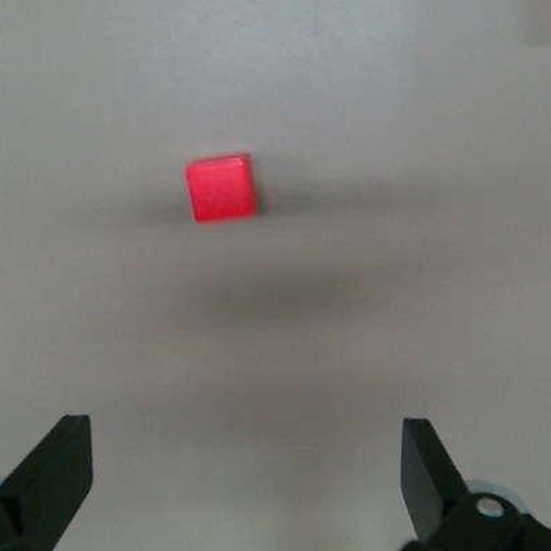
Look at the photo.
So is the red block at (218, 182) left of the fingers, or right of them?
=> left
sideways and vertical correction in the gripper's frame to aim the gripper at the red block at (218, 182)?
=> 4.2 cm to the left; 7.7 cm up
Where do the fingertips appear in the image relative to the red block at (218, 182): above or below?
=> below
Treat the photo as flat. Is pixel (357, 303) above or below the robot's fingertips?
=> above
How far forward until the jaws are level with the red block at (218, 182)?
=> around 27.5 cm
